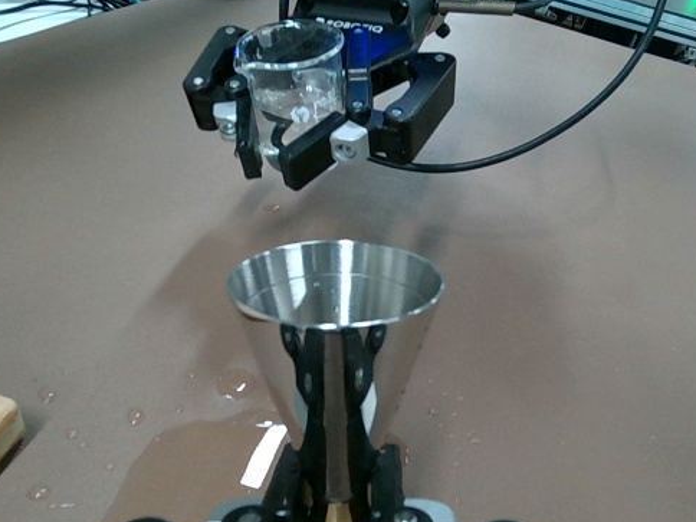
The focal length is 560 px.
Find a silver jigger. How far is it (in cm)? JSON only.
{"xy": [337, 311], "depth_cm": 14.8}
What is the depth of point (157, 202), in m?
0.35
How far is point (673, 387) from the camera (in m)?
0.31
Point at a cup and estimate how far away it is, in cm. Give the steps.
Position in the image: (289, 59)
Edge pixels: (252, 102), (343, 74)
Size in pixels = sqrt((343 - 252)**2 + (102 - 74)**2) = 95 px
True size ~ 4.3 cm
Distance = focal length * true size / size in pixels = 560 * 4.3 / 95 = 25.3 cm
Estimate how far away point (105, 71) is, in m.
0.49
